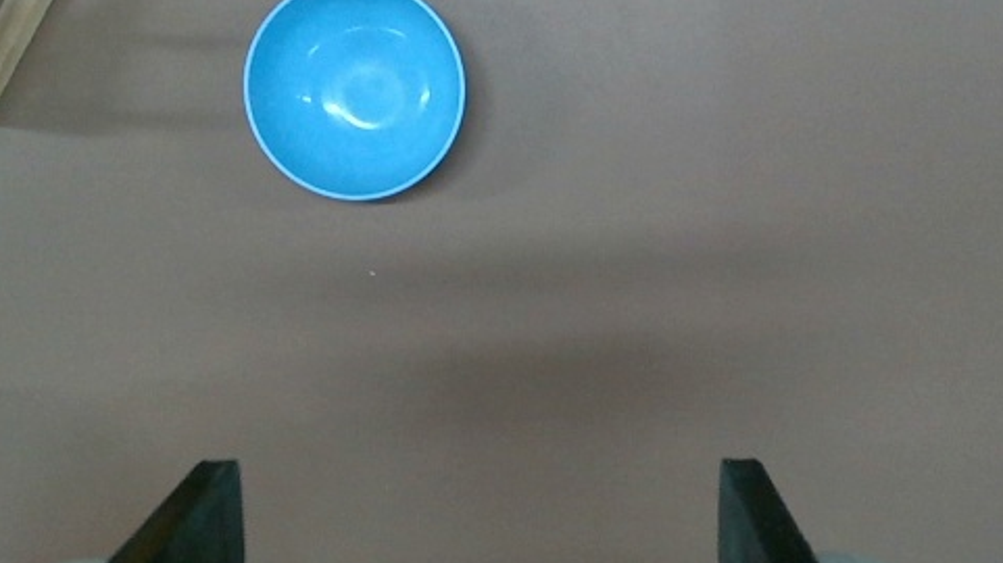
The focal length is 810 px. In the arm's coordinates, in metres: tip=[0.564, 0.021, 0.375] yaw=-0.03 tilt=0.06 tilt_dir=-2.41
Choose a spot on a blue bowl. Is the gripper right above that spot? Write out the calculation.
Blue bowl: pixel (355, 88)
Where the gripper would land: (542, 192)
Error right in the picture ~ -0.122 m
Error up in the picture ~ 0.072 m
Picture right, in the arm's axes = (cos(yaw), sin(yaw)) = (cos(-0.03), sin(-0.03)) = (1.000, -0.030)
Picture up, in the arm's axes = (-sin(yaw), cos(yaw)) = (0.030, 1.000)
Move = error right * picture right + error up * picture up = -0.122 * (1.000, -0.030) + 0.072 * (0.030, 1.000) = (-0.120, 0.076) m
Target = tip + move = (0.564, 0.021) + (-0.120, 0.076) = (0.444, 0.097) m
Length of the move = sqrt((-0.120)**2 + 0.076**2) = 0.142 m
Lined up (within 0.02 m)? 0.142 >= 0.02, so no
